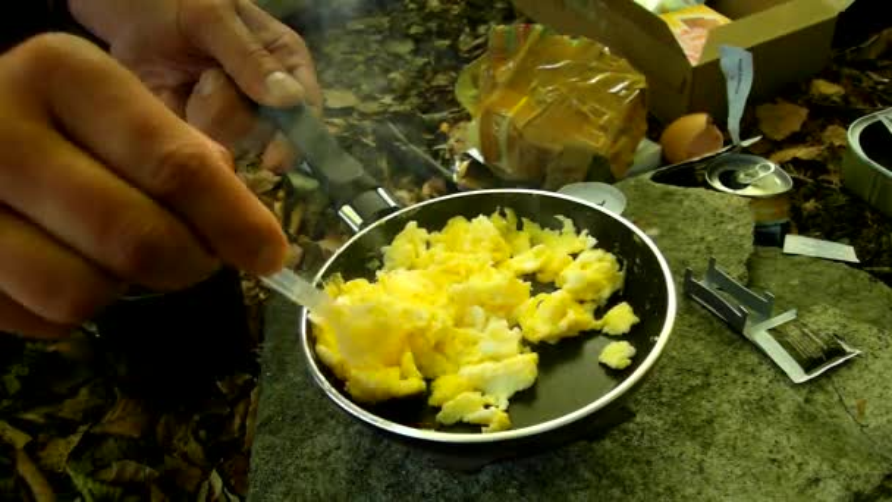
(1) How wide should I open the fingers to get around the yellow plastic bag in centimetres?
Solution: I'd put it at 13.9 centimetres.
(2) Tell me: the frying pan or the can lid at (747, 176), which is nearer the camera?
Solution: It's the frying pan.
